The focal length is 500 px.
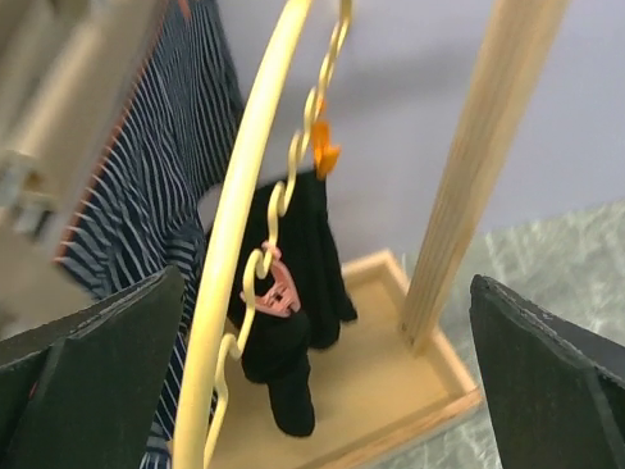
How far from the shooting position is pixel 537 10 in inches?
11.57

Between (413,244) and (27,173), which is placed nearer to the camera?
(27,173)

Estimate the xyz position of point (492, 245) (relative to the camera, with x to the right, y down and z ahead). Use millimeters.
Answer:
(287, 17, 781)

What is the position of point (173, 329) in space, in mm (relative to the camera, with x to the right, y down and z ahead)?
(-39, 27, 146)

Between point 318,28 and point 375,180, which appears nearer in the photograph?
point 318,28

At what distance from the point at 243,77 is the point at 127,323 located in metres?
0.388

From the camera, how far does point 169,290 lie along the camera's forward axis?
0.141 meters

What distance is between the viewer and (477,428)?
1.972 ft

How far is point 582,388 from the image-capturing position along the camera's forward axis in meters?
0.076

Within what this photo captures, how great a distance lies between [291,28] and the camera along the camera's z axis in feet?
0.722

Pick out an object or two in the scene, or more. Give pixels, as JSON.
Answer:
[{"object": "orange-red clips", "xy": [322, 151]}]

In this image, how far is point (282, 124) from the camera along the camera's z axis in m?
0.521

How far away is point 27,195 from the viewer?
0.168 meters

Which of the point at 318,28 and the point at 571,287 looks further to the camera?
the point at 571,287

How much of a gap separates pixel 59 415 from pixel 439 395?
59.2 cm

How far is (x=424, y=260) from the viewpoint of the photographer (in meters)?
0.541

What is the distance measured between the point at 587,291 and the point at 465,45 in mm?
439

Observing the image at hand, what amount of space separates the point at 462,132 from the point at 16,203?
333mm
